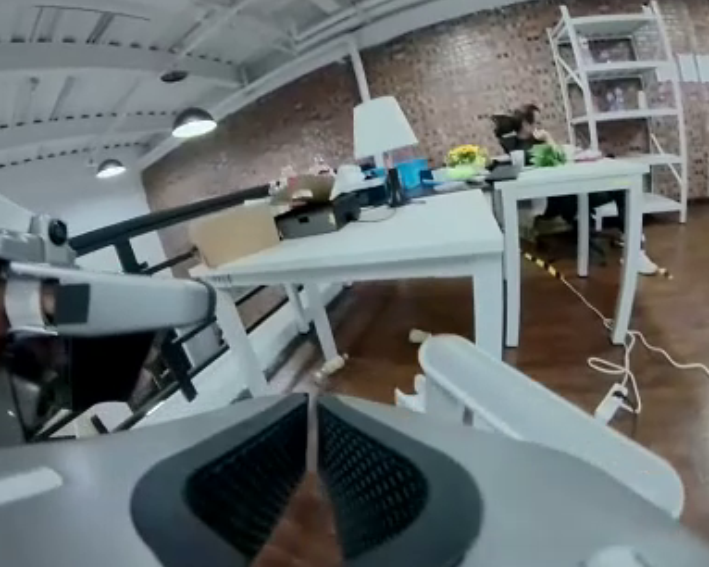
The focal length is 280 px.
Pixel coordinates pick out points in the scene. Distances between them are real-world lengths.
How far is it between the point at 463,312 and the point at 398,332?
16.37 inches

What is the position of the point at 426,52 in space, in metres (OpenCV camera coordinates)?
(0.894, -2.546, 2.527)

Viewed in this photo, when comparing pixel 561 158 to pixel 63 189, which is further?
pixel 63 189

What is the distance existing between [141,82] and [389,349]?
4.452 m

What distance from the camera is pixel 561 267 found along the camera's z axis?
1795mm

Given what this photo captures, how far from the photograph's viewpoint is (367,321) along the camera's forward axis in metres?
1.808

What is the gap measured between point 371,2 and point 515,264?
113.35 inches

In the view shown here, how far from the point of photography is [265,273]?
67.3cm

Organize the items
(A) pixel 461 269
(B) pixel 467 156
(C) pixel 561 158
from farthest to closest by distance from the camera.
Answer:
(B) pixel 467 156 → (C) pixel 561 158 → (A) pixel 461 269

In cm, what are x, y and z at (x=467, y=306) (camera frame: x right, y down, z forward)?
(70.1, 14.9, 170.7)

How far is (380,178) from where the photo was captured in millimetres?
1274

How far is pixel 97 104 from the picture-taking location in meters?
2.545

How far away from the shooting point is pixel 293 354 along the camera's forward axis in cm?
163.0

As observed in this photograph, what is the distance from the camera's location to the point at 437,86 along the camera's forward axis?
2.667m

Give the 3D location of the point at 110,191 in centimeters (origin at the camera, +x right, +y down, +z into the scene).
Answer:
(-520.7, -188.7, 443.2)

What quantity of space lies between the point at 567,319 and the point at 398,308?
39.07 inches

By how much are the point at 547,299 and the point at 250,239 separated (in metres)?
1.660

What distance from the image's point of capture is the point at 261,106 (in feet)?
11.524

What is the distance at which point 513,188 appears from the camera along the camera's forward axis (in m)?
0.969

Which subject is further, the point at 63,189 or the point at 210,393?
the point at 63,189

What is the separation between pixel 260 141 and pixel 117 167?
2.717 meters

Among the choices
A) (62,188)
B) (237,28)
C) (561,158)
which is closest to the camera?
(561,158)

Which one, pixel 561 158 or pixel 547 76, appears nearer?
pixel 561 158
